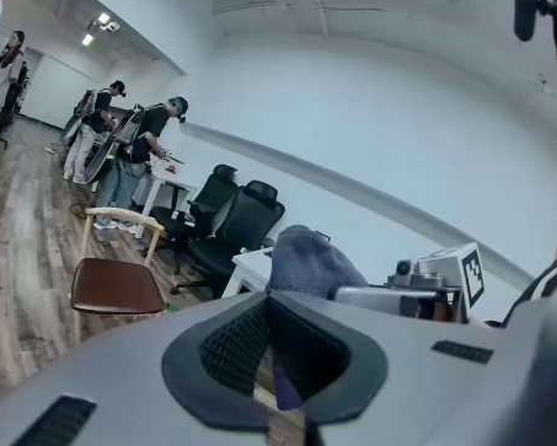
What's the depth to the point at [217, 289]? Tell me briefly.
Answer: The camera is 1.54 m from the point at [217, 289].
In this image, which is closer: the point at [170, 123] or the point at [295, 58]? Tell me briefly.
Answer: It looks like the point at [295, 58] is nearer.
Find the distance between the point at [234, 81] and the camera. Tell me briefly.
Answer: That's 1.87 m.
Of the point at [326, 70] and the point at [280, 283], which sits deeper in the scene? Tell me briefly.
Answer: The more distant is the point at [326, 70].
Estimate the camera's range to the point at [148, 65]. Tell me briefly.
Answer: It's 2.51 m away.
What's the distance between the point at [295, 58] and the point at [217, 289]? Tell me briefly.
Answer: My estimate is 2.53 m.
